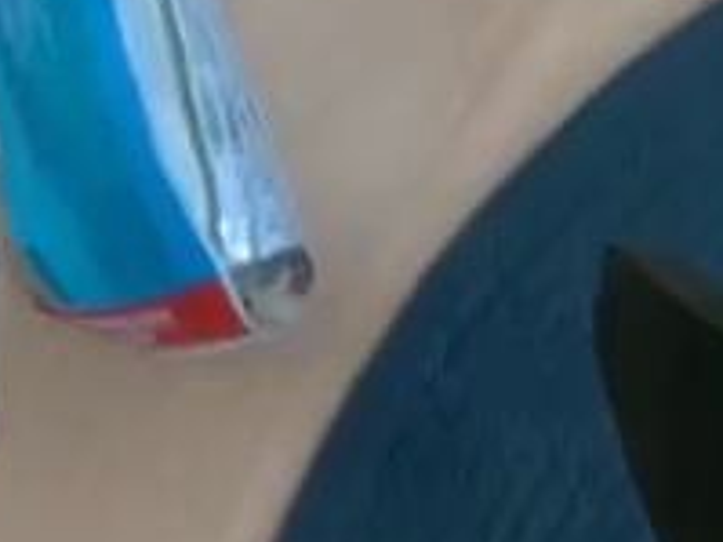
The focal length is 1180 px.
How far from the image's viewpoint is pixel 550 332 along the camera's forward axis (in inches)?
7.20

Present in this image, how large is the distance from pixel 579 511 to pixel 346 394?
0.038 metres

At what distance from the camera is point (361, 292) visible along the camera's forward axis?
0.178 meters

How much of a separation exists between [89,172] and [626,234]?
8.3 centimetres

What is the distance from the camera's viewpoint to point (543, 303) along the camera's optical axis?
0.599 feet

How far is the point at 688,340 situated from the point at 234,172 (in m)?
0.073

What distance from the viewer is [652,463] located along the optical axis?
4.06 inches

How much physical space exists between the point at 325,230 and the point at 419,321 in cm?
1.9

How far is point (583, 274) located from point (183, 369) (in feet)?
0.202

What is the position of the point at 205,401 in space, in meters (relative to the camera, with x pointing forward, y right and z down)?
(0.174, -0.024, 0.019)

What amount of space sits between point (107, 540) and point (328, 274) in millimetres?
50

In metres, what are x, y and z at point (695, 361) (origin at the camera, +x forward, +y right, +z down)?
(0.094, 0.025, 0.006)

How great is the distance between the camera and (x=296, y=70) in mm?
175

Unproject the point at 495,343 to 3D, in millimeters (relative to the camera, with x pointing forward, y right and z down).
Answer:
(181, 19, 10)

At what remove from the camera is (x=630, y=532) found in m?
0.186

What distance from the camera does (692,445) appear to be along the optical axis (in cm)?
9.6

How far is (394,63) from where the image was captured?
178mm

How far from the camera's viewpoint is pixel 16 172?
0.495 feet
